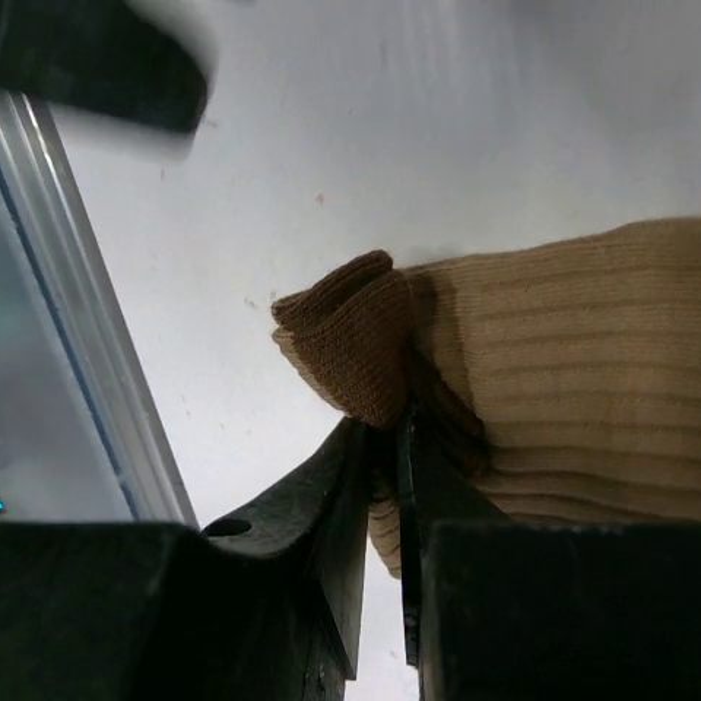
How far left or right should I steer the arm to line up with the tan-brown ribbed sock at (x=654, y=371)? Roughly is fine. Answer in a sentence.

The side offset from the fingertips to the tan-brown ribbed sock at (x=654, y=371) works out to 2 in right.

